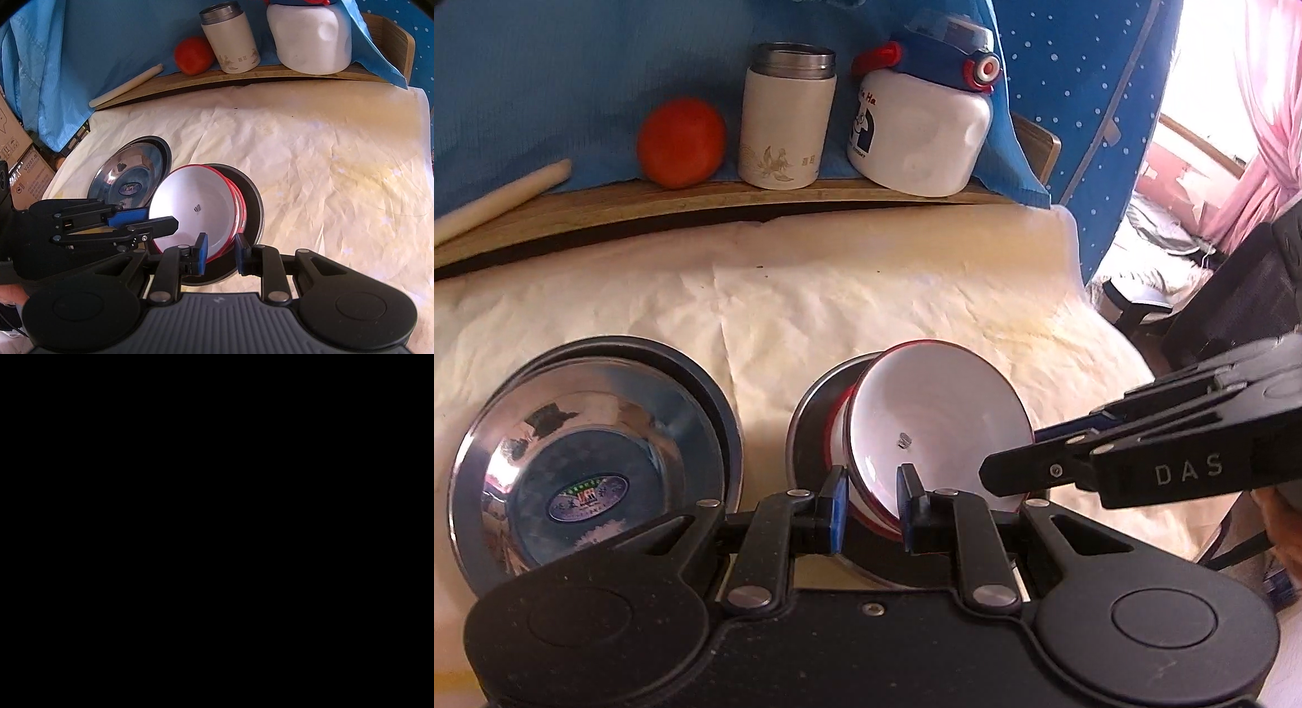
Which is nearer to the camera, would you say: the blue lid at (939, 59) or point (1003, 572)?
point (1003, 572)
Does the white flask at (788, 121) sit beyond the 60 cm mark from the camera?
No
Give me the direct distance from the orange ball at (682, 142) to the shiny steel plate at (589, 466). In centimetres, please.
22
